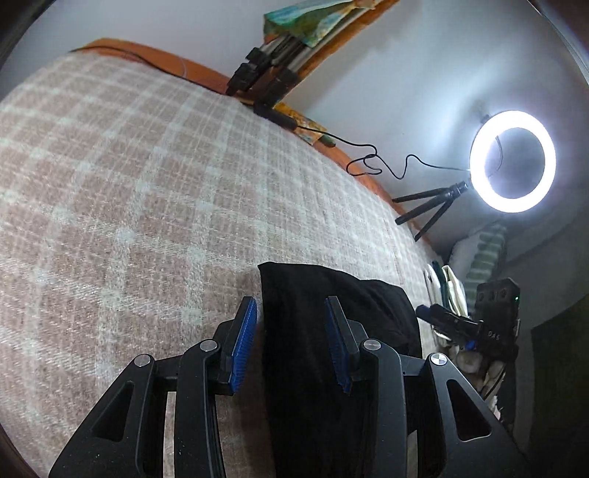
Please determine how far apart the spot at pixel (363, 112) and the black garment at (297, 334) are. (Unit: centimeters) Going straight from the spot at pixel (363, 112) to the black garment at (297, 334) covers 36.8 centimeters.
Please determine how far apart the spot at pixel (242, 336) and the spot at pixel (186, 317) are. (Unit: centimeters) Going straight from the spot at pixel (242, 336) to the spot at pixel (186, 317) covers 4.7 centimeters.
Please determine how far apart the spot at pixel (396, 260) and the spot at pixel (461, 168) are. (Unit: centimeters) Going straight from the spot at pixel (396, 260) to the spot at pixel (461, 168) covers 31.8 centimeters.
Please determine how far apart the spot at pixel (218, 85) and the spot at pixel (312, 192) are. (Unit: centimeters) Going straight from the spot at pixel (218, 85) to the spot at pixel (312, 192) covers 19.3 centimeters.
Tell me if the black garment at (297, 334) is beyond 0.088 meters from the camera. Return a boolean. true
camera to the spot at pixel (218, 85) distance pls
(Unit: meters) From where the picture was taken, the spot at pixel (218, 85) is about 0.231 meters away.
